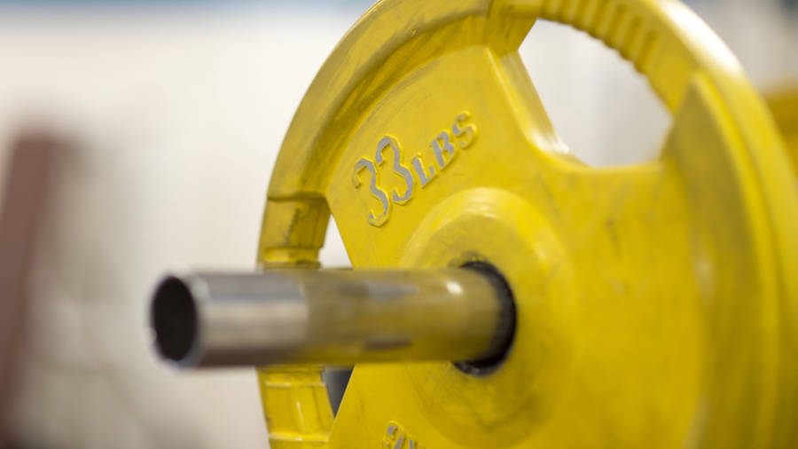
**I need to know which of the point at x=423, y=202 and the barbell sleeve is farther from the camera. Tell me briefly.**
Farther: the point at x=423, y=202

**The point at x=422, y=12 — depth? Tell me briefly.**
That's 78.5 cm.

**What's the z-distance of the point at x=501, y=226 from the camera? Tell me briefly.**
Roughly 73.0 cm from the viewpoint.

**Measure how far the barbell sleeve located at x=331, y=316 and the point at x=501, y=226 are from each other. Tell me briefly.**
I get 12.2 cm.

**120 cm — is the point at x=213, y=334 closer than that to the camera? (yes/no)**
Yes

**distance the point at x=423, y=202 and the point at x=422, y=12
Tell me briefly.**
About 11.6 cm apart.

